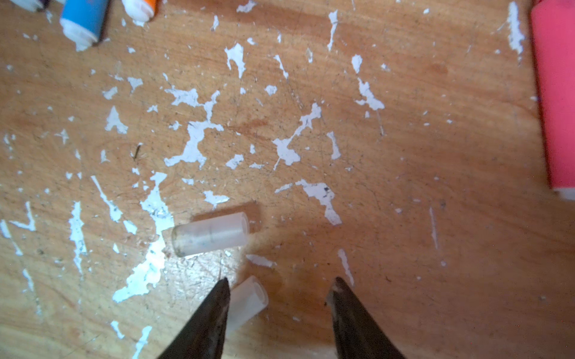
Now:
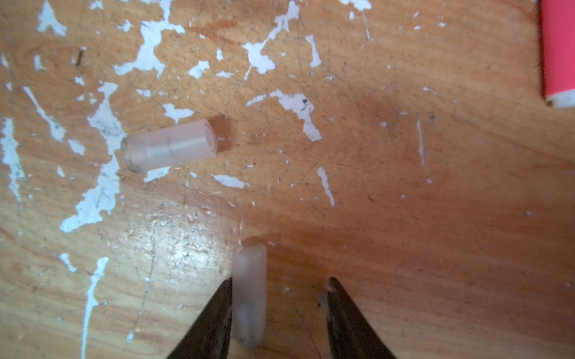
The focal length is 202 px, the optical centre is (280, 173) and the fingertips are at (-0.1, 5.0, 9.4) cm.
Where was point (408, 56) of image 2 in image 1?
[419, 150]
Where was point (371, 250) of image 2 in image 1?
[389, 329]
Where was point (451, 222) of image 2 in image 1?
[466, 305]
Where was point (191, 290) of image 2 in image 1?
out of view
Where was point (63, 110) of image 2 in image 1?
[121, 196]
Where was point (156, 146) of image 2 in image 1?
[200, 236]
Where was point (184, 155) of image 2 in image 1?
[223, 244]
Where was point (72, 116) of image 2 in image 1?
[128, 200]
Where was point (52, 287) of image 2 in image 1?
[103, 351]
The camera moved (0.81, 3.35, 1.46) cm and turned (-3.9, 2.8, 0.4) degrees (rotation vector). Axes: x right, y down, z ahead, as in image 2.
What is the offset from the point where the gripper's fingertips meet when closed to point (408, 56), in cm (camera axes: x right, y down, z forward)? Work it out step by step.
In image 1: (419, 150)
Lens distortion: small
Corrected for the turn = (419, 150) rotated by (3.9, -2.8, -0.4) degrees = (406, 136)
Parallax in y = 136 − 56 = 80 px
Pixels from centre = 136 − 173 = -37 px
Depth = (focal length × move down − pixels from centre × move ahead) ÷ parallax = (202 × 3.35 − (-37) × 1.46) ÷ 80 = (676.7 − (-54.02)) ÷ 80 = 730.72 ÷ 80 = 9.1 cm
Right of the camera ≈ 5.8 cm
Down from the camera ≈ -5.0 cm
From the fingertips = (right, down, depth) − fingertips = (5.8, -5.0, 9.1) − (-0.1, 5.0, 9.4) = (5.9, -10.0, -0.3) cm
Would the fingertips close on that exact spot? no
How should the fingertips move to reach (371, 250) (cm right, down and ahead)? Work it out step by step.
In image 1: (389, 329)
Lens distortion: small, but non-square pixels can throw off triangulation
Estimated depth ≈ 9.9 cm
Right of the camera ≈ 4.5 cm
Down from the camera ≈ 3.6 cm
From the fingertips = (right, down, depth) − fingertips = (4.5, 3.6, 9.9) − (-0.1, 5.0, 9.4) = (4.6, -1.4, 0.5) cm
Would the fingertips close on that exact spot? maybe
